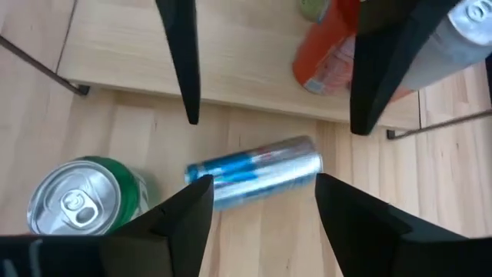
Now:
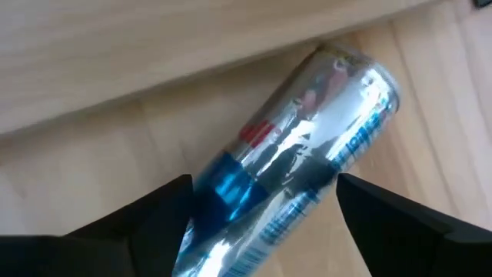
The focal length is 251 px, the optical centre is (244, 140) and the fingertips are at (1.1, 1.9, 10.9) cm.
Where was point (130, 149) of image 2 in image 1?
[215, 128]
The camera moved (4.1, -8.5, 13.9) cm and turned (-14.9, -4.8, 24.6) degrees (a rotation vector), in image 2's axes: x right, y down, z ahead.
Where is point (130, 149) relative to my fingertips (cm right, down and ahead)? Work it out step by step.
Same point in image 1: (215, 128)
Lens distortion: small
Without the rotation = (215, 128) rotated by (14.9, 4.8, -24.6) degrees = (218, 72)
Disparity in x = 218 - 130 = 88 px
Pixels from centre = 218 - 244 = -26 px
Depth = (focal length × move right - pixels from centre × move ahead) / disparity = (251 × 4.1 - (-26) × 13.9) / 88 = (1029.1 - (-361.4)) / 88 = 1390.5 / 88 = 15.8 cm
Right of the camera = (x - centre x) × depth / focal length = (130 - 244) × 15.8 / 251 = -7.2 cm
Down from the camera = (y - centre y) × depth / focal length = (149 - 140) × 15.8 / 251 = 0.6 cm
Offset = (right, down, depth) - fingertips = (-7.2, 0.6, 15.8) - (1.1, 1.9, 10.9) = (-8.3, -1.3, 4.9) cm
Between the fingers? no
